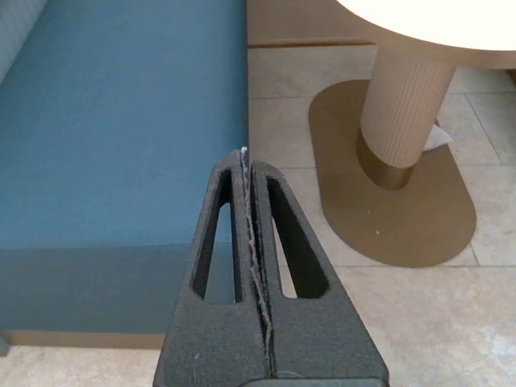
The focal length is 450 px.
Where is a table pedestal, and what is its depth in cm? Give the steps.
Pixel: (395, 198)
Edges: (376, 60), (407, 266)
Apparent span = sqrt((407 - 376)^2 + (266 - 60)^2) = 208 px
Real span: about 48.3 cm
Depth = focal length * real span / apparent span = 450 * 48.3 / 208 = 104.5 cm
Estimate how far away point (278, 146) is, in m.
1.286
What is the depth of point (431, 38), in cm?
39.2
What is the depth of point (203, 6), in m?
1.003
